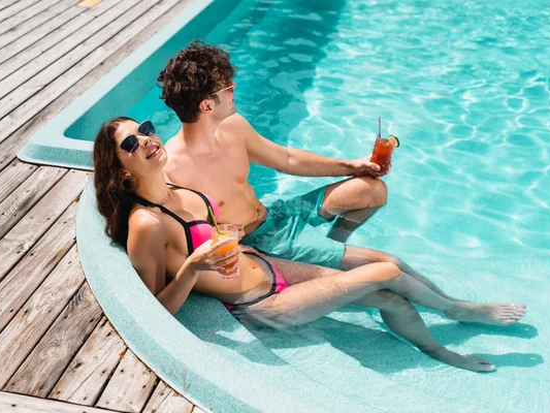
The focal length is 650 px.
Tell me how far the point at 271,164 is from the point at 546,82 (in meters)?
3.86

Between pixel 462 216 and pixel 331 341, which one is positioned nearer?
pixel 331 341

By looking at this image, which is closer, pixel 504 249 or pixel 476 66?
pixel 504 249

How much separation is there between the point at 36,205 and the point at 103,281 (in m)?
0.98

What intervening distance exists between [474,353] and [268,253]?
1130 millimetres

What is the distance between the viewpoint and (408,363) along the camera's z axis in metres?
2.99

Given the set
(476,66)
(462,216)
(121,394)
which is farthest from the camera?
(476,66)

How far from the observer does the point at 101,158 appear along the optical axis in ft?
8.80

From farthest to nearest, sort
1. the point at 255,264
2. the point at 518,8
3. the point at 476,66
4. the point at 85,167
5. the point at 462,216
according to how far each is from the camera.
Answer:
the point at 518,8
the point at 476,66
the point at 462,216
the point at 85,167
the point at 255,264

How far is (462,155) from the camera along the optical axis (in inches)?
205

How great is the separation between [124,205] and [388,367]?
1375 mm

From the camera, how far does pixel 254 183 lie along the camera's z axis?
16.0ft

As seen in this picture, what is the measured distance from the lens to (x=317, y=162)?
12.0ft

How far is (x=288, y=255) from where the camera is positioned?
3.40m

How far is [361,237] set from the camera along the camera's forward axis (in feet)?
14.0

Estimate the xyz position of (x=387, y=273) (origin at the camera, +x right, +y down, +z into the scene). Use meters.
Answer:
(0.50, 0.29, 2.90)

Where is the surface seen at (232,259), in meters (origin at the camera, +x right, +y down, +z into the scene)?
(-0.16, 0.20, 2.48)

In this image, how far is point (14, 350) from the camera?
2.51 metres

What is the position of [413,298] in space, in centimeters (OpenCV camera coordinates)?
(64, 43, 306)

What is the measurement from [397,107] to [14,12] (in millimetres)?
3919

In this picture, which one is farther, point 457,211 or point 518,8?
point 518,8

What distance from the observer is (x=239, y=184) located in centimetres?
342

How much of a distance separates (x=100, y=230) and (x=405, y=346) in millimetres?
1514
